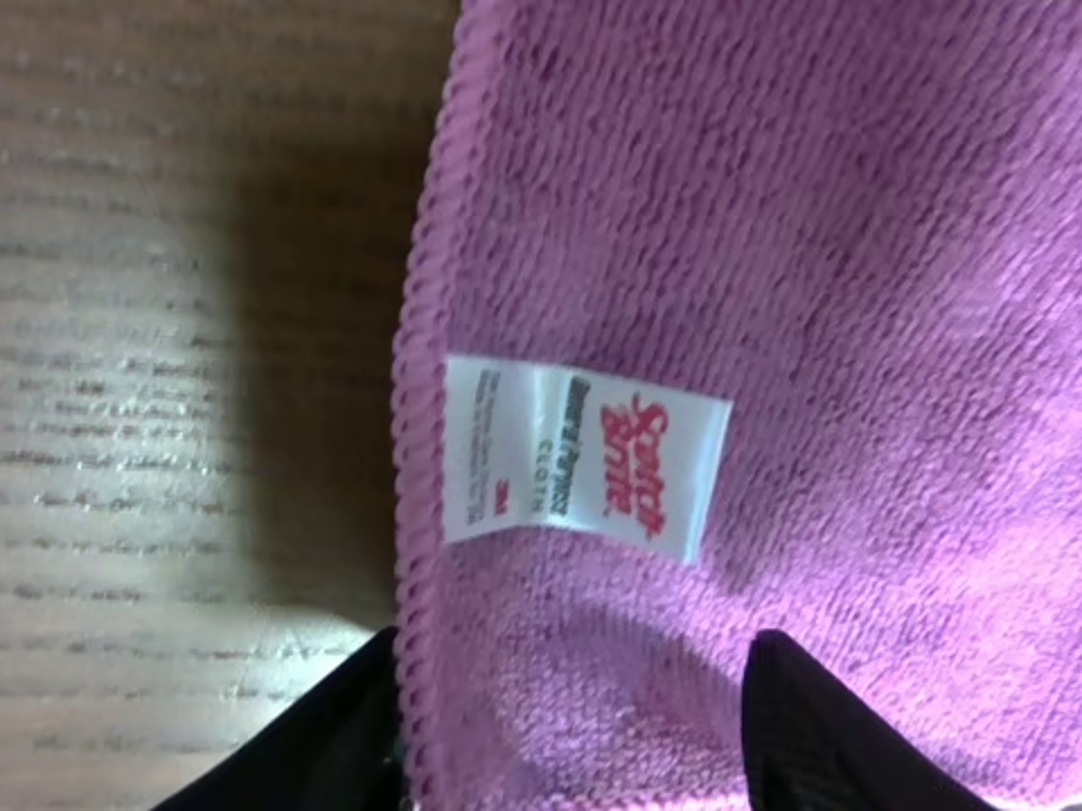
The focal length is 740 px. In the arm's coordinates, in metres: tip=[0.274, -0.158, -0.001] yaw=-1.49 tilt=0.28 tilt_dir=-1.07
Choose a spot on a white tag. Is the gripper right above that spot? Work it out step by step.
White tag: at (580, 449)
Spot straight below the gripper: (563, 645)
Offset right in the image ≈ 0.003 m
Offset up in the image ≈ 0.028 m
Image right, in the arm's axes = (cos(yaw), sin(yaw)) = (cos(-1.49), sin(-1.49)) = (0.081, -0.997)
Image up, in the arm's axes = (-sin(yaw), cos(yaw)) = (0.997, 0.081)
Move = offset right × image right + offset up × image up = 0.003 × (0.081, -0.997) + 0.028 × (0.997, 0.081) = (0.028, -0.001) m
Goal = tip + move = (0.274, -0.158) + (0.028, -0.001) = (0.302, -0.159) m
Distance to move = √(0.028² + (-0.001)²) = 0.028 m
Lined up (within 0.02 m)? 0.028 ≥ 0.02, so no
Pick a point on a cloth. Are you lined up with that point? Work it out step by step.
Cloth: at (891, 217)
Spot straight below the gripper: (563, 645)
Offset right in the image ≈ 0.041 m
Offset up in the image ≈ 0.056 m
Image right, in the arm's axes = (cos(yaw), sin(yaw)) = (cos(-1.49), sin(-1.49)) = (0.081, -0.997)
Image up, in the arm's axes = (-sin(yaw), cos(yaw)) = (0.997, 0.081)
Move = offset right × image right + offset up × image up = 0.041 × (0.081, -0.997) + 0.056 × (0.997, 0.081) = (0.059, -0.036) m
Goal = tip + move = (0.274, -0.158) + (0.059, -0.036) = (0.333, -0.194) m
Distance to move = √(0.059² + (-0.036)²) = 0.069 m
Lined up (within 0.02 m)? 0.069 ≥ 0.02, so no
